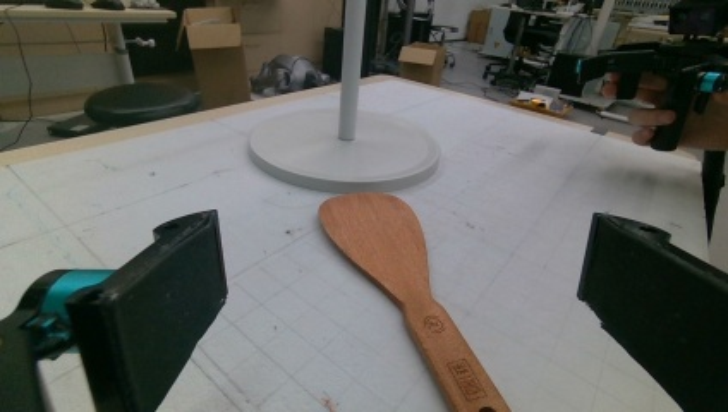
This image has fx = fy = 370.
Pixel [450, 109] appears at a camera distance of 60cm.
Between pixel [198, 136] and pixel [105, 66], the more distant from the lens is pixel [105, 66].
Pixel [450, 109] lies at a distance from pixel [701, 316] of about 57cm.
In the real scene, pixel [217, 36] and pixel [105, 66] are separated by 56cm, point to point.
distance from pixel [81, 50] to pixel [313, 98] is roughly 165cm
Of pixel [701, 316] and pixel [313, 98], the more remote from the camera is pixel [313, 98].
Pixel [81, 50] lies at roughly 163cm from the camera.
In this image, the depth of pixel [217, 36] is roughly 199cm.
